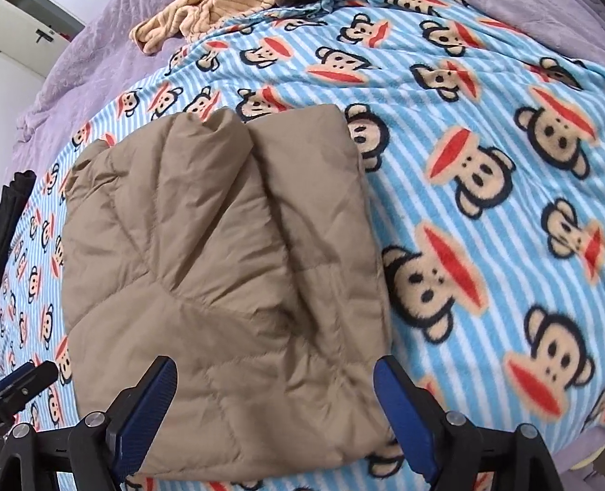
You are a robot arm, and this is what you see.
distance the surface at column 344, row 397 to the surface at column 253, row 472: 8.2 centimetres
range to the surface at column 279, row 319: 17.2 centimetres
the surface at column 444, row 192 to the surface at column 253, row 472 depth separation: 6.8 centimetres
